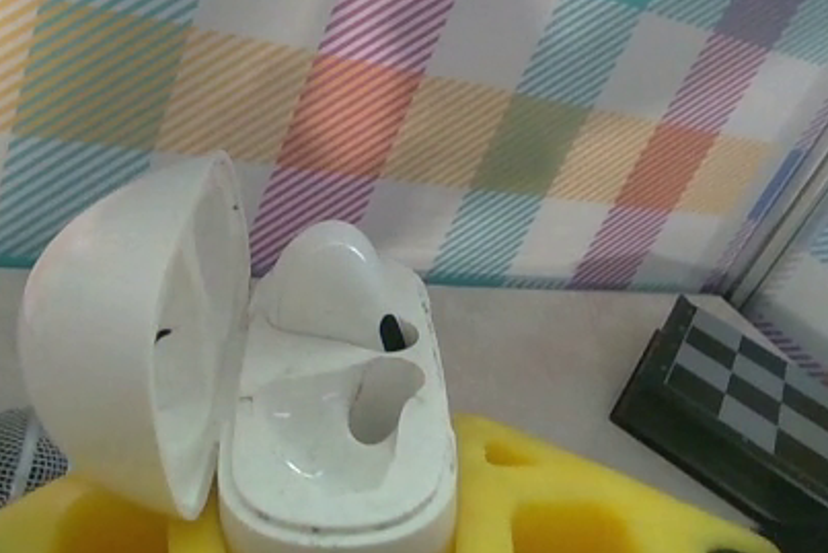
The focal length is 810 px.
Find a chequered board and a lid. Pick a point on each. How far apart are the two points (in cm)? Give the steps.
Chequered board: at (814, 434), depth: about 58.6 cm
Lid: at (134, 297), depth: about 6.2 cm
Gap in the image plane: about 41.3 cm
Depth gap = 58.6 - 6.2 = 52.4 cm
Distance = sqrt(gap in the image plane^2 + depth gap^2) = sqrt(41.3^2 + 52.4^2) = 66.7 cm
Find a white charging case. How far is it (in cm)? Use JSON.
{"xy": [171, 373], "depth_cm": 6.6}
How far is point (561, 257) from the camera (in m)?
0.76
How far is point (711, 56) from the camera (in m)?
0.69
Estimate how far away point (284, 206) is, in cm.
58.5
